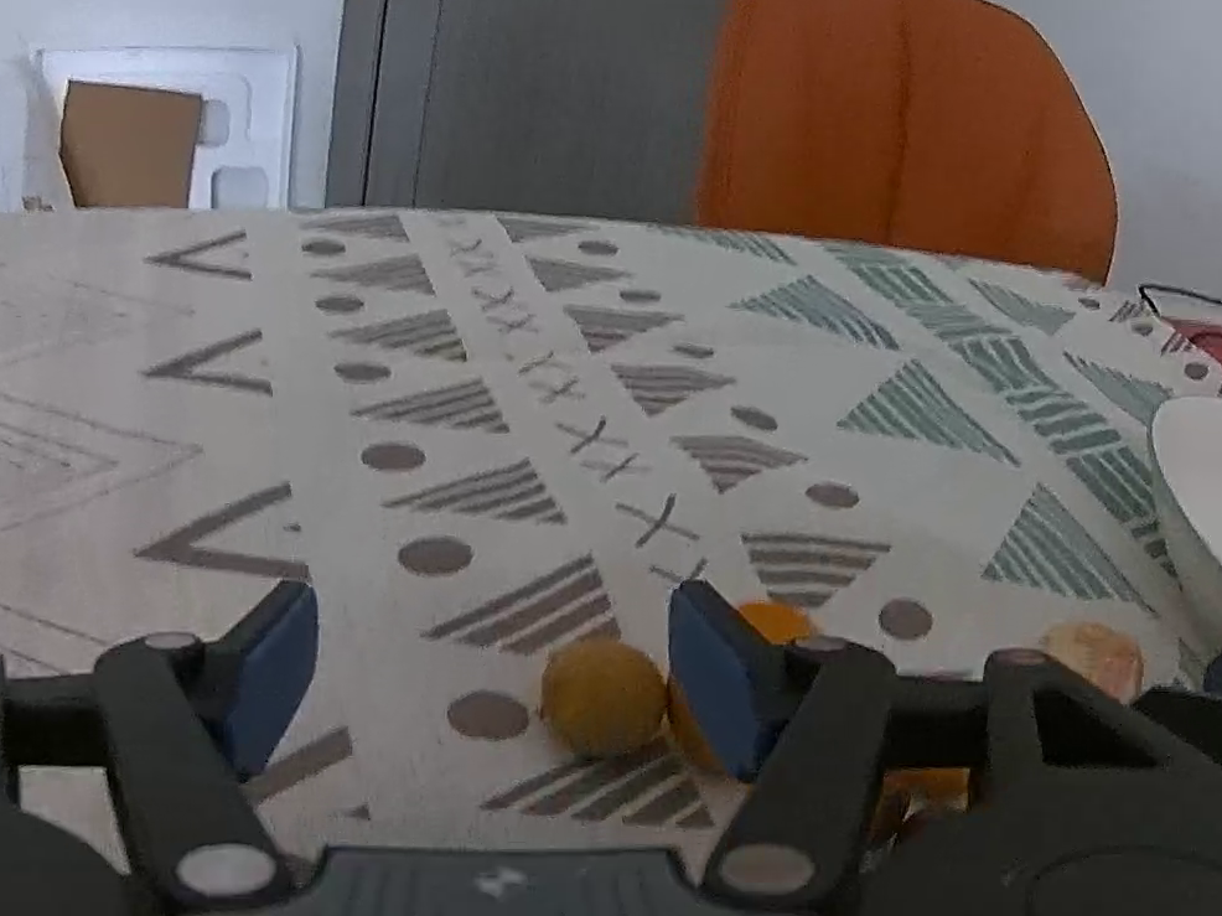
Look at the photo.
In image terms, the vertical direction the round yellow-brown fruit at (600,687) must move to reach the patterned cloth at (70,434) is up.
Horizontal move in the image needed to bring the patterned cloth at (70,434) to the round yellow-brown fruit at (600,687): right.
